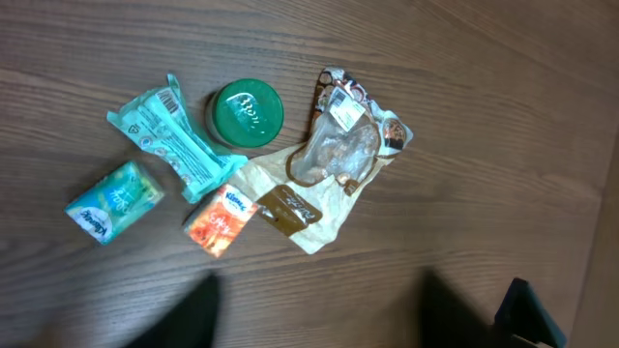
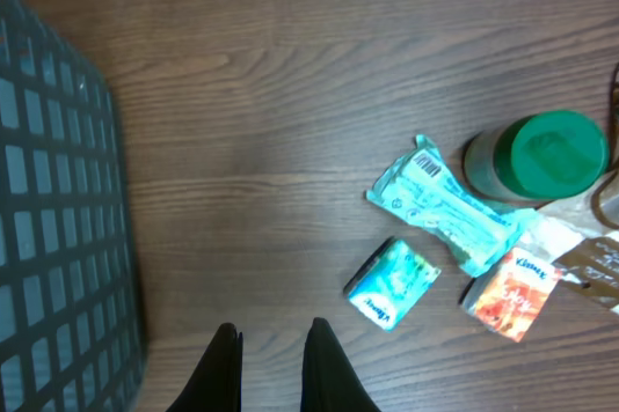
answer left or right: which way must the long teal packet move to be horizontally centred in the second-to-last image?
right
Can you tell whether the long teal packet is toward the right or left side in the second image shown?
right
